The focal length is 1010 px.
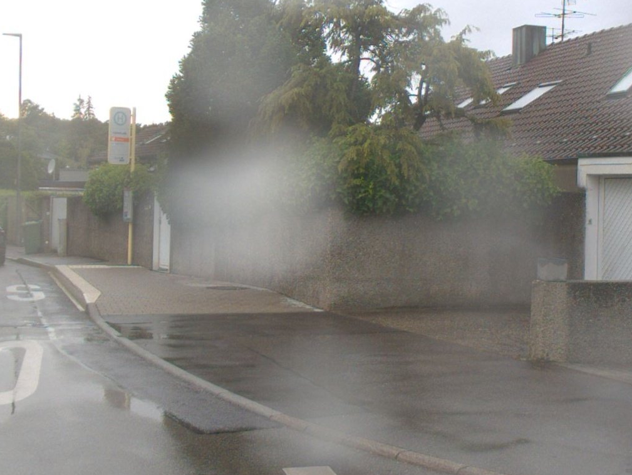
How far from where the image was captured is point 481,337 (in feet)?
40.4

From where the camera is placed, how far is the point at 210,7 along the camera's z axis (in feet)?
61.8

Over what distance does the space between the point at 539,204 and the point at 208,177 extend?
672cm

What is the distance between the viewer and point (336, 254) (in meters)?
15.2

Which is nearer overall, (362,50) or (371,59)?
(362,50)

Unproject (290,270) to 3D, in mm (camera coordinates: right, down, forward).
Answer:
(-403, 513, 16481)

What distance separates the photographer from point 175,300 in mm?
15507

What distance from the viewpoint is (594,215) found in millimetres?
16595

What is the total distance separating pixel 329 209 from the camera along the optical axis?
50.0 feet

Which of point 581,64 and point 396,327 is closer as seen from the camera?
point 396,327

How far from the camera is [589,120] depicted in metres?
20.8

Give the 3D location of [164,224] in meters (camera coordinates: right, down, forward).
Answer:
(-3.47, -0.28, 23.22)

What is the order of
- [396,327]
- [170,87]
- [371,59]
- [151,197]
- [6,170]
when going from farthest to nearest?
[6,170], [151,197], [170,87], [371,59], [396,327]

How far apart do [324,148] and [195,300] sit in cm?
301

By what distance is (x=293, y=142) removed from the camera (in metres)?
16.2

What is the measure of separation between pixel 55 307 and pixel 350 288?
14.9 feet

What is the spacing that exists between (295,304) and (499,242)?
3379 millimetres

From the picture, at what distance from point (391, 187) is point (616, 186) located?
396 cm

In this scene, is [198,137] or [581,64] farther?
[581,64]

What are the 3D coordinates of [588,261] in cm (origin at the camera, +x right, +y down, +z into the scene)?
(447, 38, 1656)

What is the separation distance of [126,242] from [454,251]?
12.4m

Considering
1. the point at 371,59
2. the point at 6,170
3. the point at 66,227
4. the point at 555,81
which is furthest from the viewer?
the point at 6,170

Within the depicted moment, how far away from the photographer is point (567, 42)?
30.2m
